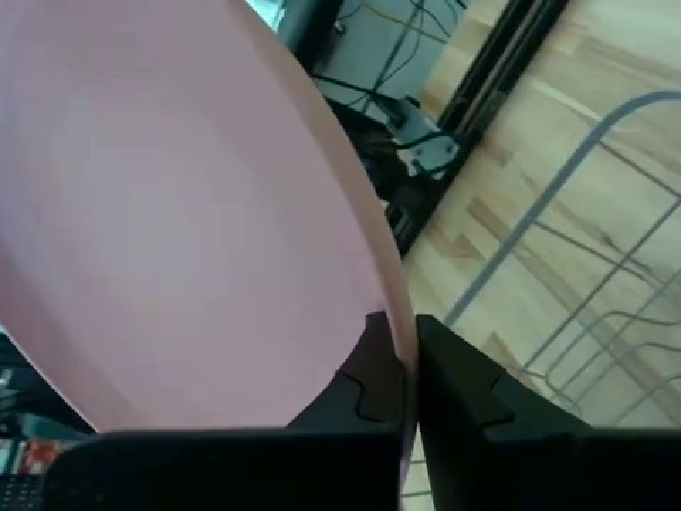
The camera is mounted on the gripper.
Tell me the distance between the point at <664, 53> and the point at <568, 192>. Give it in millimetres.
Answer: Around 139mm.
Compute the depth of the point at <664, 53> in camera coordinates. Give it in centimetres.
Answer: It's about 37.7cm away.
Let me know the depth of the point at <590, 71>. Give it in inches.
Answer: I'd say 17.3in.
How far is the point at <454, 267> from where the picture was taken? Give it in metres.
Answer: Roughly 0.545m from the viewpoint.
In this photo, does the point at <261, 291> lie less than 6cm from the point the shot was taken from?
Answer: Nope.
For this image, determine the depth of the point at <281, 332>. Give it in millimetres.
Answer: Estimated at 143mm.
